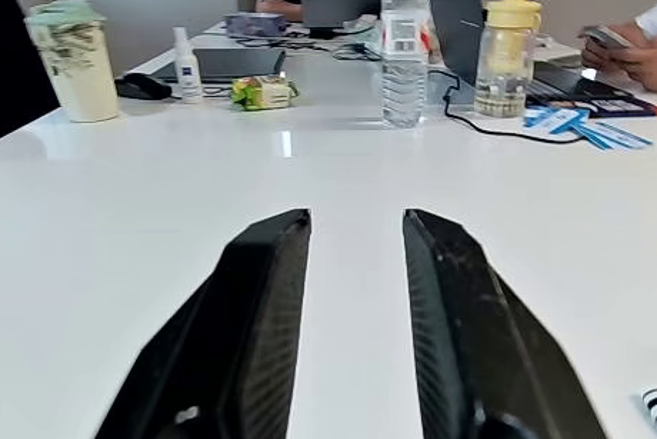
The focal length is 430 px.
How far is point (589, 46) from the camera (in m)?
0.88
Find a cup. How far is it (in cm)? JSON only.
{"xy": [77, 60], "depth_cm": 58.9}
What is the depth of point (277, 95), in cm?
69.9
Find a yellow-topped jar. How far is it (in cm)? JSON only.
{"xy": [506, 52], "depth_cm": 64.2}
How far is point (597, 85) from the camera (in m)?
0.83
